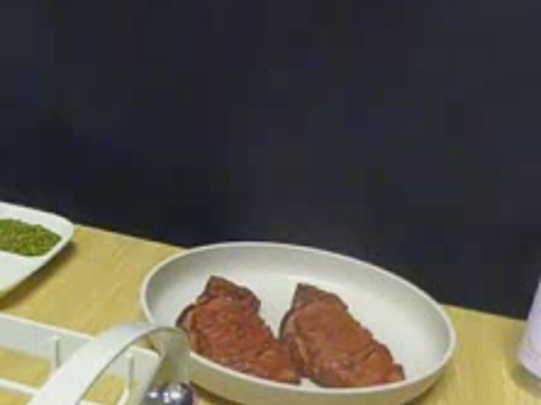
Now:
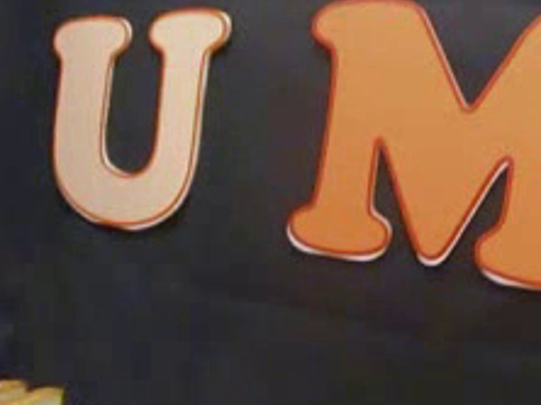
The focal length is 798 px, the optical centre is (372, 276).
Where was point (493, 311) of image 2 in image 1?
out of view
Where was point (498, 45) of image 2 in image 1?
out of view
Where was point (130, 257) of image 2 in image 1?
out of view
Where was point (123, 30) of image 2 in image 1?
out of view
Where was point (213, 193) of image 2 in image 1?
out of view
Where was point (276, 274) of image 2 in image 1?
out of view
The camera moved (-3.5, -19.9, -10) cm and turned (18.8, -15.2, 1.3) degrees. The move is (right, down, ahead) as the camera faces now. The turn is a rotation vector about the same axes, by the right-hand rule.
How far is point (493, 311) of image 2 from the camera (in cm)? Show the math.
Same point in image 1: out of view, so can't triangulate
Estimated depth ≈ 74.7 cm
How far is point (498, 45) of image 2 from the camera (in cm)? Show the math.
Same point in image 1: out of view, so can't triangulate
Estimated depth ≈ 74.4 cm
